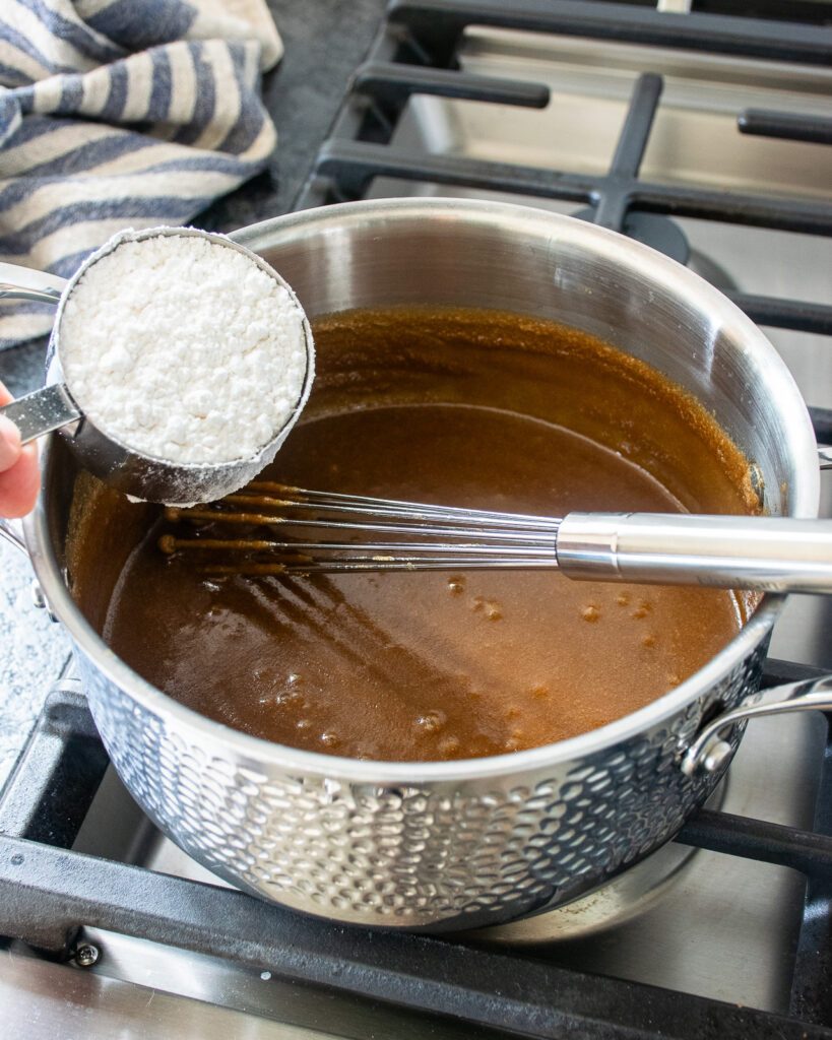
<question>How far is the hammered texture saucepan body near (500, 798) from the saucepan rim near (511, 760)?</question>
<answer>1.1 centimeters</answer>
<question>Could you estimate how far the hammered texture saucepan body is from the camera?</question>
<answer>44.0 centimeters</answer>
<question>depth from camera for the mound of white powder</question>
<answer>52.2 centimeters</answer>
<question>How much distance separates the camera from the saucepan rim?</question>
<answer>43.6 centimeters</answer>
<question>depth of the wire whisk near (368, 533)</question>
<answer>61.1 centimeters</answer>
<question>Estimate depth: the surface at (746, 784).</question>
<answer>55.8 centimeters</answer>
